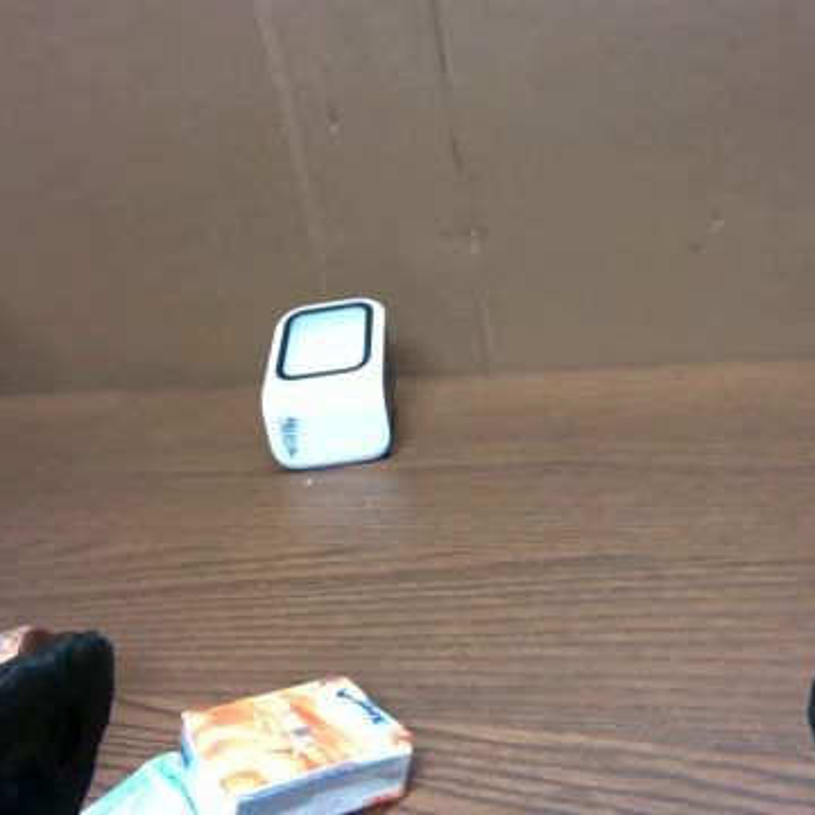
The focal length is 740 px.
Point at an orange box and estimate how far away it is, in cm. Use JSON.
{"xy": [295, 748], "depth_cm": 26.5}
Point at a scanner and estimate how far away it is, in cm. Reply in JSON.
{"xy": [329, 383], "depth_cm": 51.9}
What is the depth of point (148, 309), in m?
0.718
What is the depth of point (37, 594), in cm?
44.8
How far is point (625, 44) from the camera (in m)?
0.513
